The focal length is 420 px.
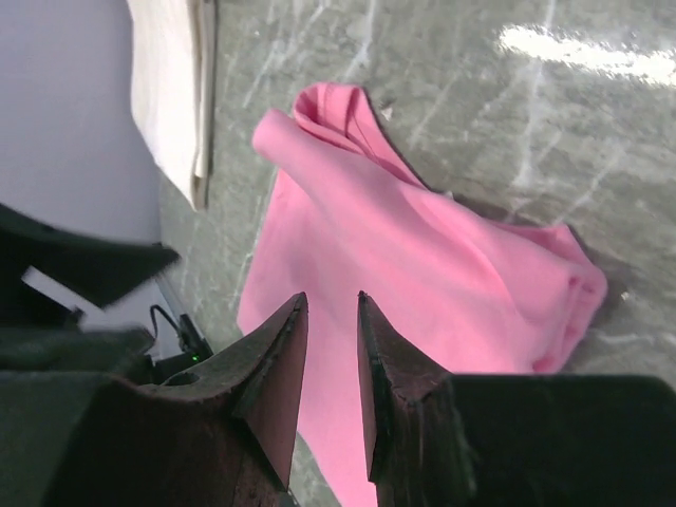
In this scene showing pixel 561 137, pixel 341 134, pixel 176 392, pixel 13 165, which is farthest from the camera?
pixel 13 165

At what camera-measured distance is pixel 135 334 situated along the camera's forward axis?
0.705ft

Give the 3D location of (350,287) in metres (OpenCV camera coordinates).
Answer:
(0.002, 0.022, 0.255)

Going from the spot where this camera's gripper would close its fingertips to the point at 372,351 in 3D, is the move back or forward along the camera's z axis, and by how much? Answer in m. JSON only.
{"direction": "back", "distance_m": 0.056}

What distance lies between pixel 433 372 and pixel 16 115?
72.7cm

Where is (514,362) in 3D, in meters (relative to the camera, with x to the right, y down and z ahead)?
(0.068, 0.045, 0.166)

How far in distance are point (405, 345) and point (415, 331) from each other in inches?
4.73

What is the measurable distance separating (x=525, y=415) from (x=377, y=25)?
0.247 meters

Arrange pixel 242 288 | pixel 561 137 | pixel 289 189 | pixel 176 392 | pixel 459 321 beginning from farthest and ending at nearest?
1. pixel 242 288
2. pixel 289 189
3. pixel 459 321
4. pixel 561 137
5. pixel 176 392

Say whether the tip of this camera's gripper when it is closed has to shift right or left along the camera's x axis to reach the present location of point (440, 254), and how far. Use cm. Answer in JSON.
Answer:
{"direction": "right", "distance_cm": 4.6}

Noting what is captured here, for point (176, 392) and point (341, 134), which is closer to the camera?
point (176, 392)

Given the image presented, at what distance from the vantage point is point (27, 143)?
1.981 ft

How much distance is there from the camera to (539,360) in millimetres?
163

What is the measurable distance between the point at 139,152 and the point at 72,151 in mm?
97

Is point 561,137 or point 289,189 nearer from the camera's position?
point 561,137

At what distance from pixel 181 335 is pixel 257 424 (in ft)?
2.210

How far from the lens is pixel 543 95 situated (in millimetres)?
168

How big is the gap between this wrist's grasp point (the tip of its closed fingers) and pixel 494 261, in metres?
0.066

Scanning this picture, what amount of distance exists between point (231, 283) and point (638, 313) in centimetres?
41.7

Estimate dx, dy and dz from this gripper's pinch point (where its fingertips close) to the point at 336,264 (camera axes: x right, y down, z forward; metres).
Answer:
(-0.001, -0.010, 0.116)

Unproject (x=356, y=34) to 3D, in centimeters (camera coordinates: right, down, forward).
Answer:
(0.6, -13.1, 24.9)

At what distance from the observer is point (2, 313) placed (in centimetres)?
23.8

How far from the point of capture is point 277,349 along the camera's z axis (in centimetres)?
9.5

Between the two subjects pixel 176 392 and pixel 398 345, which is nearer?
pixel 176 392

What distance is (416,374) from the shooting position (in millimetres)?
77

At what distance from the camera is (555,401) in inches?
1.27

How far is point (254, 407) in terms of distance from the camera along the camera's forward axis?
71mm
